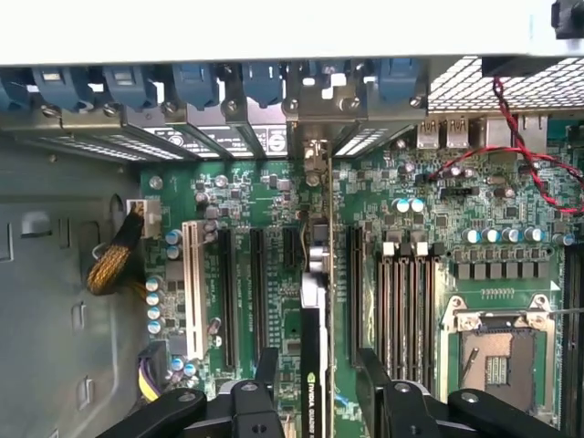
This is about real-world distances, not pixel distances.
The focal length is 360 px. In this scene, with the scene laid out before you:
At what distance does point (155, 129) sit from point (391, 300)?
6.98 inches

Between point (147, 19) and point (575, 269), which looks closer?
point (147, 19)

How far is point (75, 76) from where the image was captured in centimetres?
10.6

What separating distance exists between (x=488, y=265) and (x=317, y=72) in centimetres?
18.1

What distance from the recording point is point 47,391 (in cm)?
15.1

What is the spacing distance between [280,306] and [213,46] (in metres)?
0.183

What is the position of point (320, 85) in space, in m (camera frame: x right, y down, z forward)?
(0.010, -0.046, 0.118)

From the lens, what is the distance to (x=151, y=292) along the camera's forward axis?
9.06 inches

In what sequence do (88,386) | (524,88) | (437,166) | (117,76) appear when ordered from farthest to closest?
1. (437,166)
2. (88,386)
3. (524,88)
4. (117,76)

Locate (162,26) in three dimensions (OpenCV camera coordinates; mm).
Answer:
(-28, -42, 76)

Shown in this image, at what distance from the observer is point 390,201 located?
23.1 cm

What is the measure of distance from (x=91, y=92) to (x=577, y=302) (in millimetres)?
294

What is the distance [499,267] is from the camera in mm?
227

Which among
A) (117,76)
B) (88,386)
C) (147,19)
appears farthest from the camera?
(88,386)

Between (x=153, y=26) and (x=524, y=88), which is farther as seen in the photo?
(x=524, y=88)

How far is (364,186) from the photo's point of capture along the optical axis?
0.231m

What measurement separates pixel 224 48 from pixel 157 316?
192 millimetres

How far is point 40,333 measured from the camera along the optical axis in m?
0.148

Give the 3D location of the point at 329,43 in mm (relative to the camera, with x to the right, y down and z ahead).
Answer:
(8, -39, 77)

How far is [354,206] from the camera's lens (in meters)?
0.232

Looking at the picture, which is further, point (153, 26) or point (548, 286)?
point (548, 286)

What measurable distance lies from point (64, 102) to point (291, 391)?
0.210m

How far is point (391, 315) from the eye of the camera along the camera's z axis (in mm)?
236
